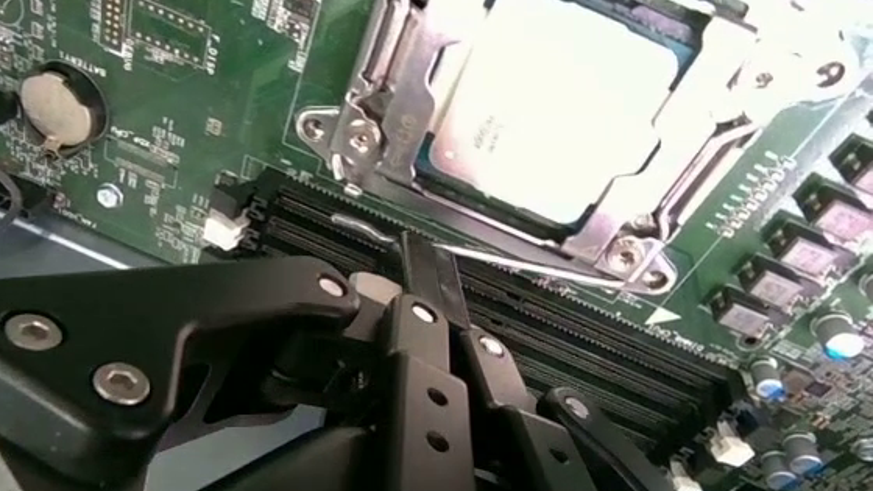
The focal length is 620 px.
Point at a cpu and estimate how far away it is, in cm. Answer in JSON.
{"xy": [561, 97], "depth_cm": 12.9}
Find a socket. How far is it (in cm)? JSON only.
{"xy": [378, 75], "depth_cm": 13.7}
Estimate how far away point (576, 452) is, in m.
0.100
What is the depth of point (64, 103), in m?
0.161
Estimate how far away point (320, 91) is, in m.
0.149
